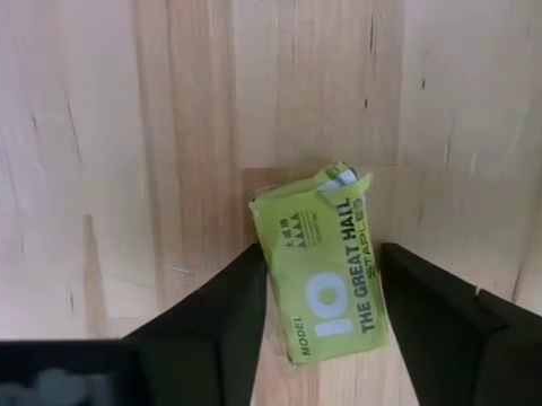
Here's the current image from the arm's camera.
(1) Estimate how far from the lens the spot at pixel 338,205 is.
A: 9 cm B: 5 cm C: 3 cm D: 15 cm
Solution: A
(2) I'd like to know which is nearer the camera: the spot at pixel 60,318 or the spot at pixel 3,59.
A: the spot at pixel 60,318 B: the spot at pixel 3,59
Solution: B
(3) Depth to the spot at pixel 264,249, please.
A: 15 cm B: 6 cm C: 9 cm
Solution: C
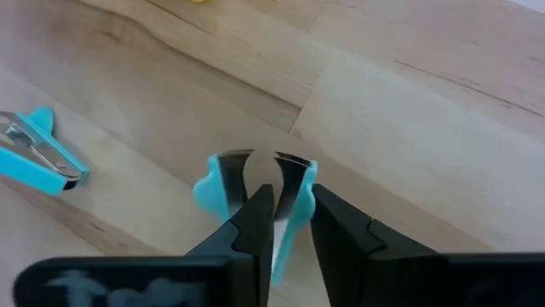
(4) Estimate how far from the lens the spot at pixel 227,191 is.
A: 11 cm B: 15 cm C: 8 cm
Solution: A
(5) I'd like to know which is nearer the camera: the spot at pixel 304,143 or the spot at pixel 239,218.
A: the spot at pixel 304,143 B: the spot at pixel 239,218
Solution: B
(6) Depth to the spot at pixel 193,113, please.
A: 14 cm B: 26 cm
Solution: A
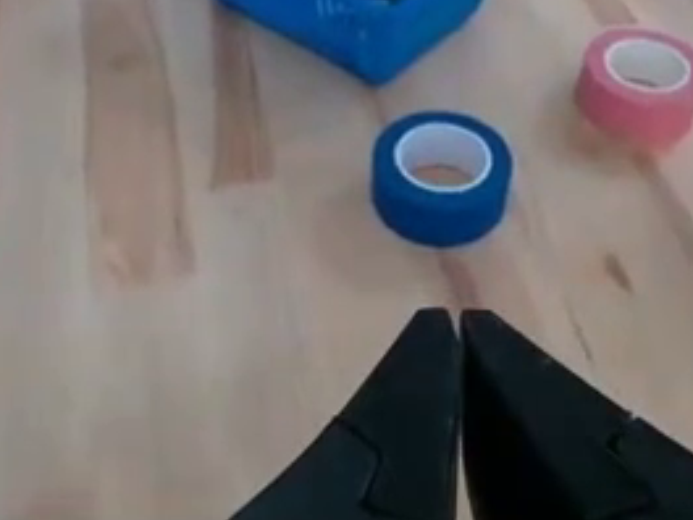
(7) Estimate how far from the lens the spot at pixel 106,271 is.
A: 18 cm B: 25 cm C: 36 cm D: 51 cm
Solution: C
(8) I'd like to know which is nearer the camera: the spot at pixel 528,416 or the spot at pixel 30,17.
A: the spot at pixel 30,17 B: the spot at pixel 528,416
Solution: B
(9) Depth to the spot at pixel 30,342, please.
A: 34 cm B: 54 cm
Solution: A
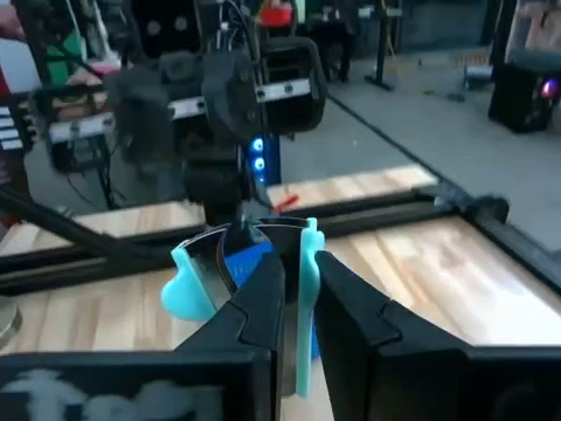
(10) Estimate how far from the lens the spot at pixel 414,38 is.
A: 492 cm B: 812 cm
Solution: A
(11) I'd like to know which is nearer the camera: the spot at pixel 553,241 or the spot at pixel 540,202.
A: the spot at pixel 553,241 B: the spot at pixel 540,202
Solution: A
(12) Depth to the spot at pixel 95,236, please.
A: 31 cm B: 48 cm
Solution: B
